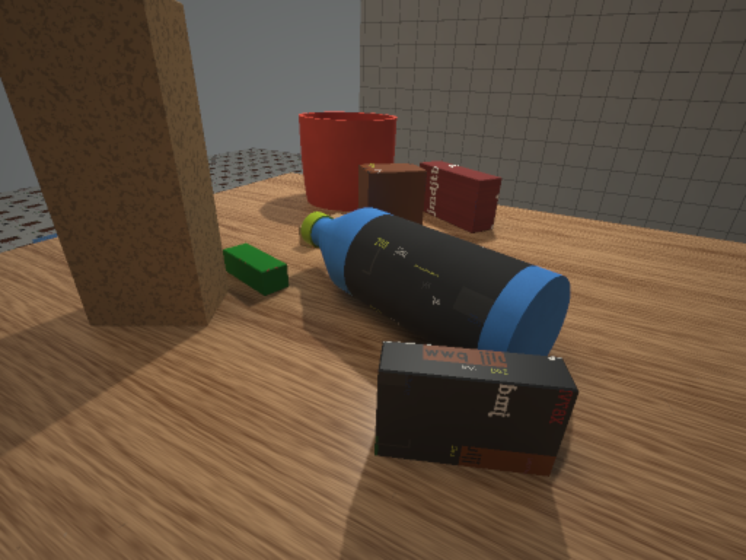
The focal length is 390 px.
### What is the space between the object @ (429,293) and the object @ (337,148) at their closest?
around 0.148 meters

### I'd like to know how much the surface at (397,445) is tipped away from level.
around 90 degrees

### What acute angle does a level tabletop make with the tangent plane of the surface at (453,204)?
around 90 degrees

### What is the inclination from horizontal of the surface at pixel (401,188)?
around 90 degrees

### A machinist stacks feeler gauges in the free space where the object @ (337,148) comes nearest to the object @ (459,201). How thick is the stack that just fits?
around 0.038 meters

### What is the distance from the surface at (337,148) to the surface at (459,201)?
around 0.158 meters

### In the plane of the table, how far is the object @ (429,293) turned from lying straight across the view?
around 48 degrees

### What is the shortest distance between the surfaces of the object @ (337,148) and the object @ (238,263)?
around 0.177 meters

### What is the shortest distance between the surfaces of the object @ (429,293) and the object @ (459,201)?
around 0.150 meters

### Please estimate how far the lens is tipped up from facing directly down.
around 63 degrees

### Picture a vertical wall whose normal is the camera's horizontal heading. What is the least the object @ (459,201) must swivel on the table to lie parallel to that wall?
around 60 degrees

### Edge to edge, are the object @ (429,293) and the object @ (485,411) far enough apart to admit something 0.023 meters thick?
no

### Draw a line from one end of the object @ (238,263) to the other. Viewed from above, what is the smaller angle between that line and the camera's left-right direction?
around 44 degrees

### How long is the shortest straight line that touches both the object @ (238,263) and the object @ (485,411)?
around 0.150 meters

